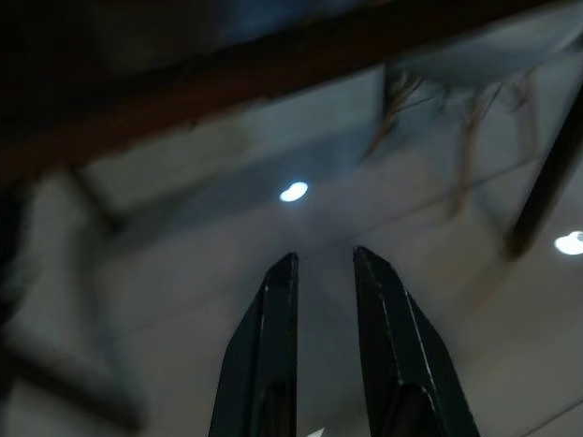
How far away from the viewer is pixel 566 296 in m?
0.843

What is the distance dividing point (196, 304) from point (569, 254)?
0.899 metres

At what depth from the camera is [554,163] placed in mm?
737

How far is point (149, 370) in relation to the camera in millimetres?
842

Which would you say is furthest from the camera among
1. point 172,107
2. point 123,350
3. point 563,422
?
point 123,350

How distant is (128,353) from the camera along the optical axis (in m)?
0.866

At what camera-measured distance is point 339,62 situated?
0.367 metres

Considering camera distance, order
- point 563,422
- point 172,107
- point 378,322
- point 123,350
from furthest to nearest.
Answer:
point 123,350 > point 563,422 > point 172,107 > point 378,322

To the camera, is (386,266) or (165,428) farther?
(165,428)

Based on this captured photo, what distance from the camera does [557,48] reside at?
717 mm

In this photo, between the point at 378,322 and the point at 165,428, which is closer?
the point at 378,322

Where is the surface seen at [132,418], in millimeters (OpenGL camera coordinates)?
(-318, -401, -764)

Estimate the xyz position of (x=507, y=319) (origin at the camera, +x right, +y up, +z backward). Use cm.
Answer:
(47.4, -22.2, -82.7)

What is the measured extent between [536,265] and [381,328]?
988 millimetres

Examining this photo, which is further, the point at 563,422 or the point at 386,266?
the point at 563,422

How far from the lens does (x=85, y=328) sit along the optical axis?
913mm

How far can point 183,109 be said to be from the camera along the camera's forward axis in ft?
1.130

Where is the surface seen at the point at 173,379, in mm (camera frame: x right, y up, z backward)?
(-254, -348, -825)

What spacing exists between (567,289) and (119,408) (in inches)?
38.79

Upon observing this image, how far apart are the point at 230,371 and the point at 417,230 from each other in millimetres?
962

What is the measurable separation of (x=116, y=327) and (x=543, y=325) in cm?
96.6

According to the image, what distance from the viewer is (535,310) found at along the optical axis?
0.833m

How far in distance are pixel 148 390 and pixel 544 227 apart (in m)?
1.011
